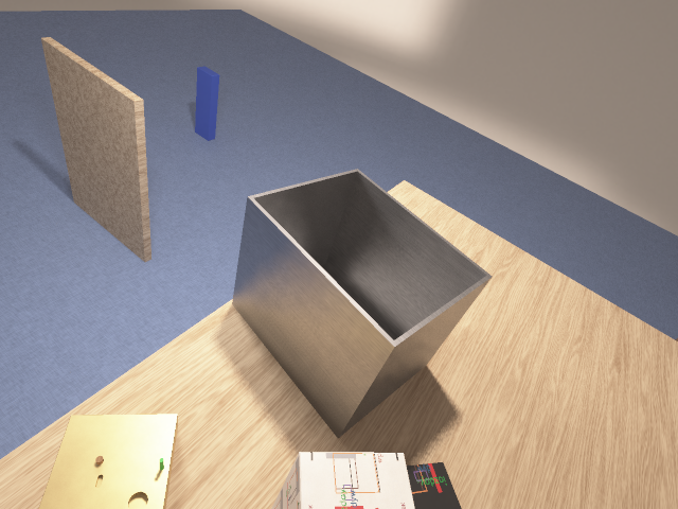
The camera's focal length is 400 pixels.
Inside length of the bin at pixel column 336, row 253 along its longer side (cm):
28.1
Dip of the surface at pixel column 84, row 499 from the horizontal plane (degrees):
0
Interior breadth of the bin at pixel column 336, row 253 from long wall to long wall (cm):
21.5
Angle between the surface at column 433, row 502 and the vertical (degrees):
78
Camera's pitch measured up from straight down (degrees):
50
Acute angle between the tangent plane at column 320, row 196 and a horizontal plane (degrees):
90
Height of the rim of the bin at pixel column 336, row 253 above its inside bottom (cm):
23.2
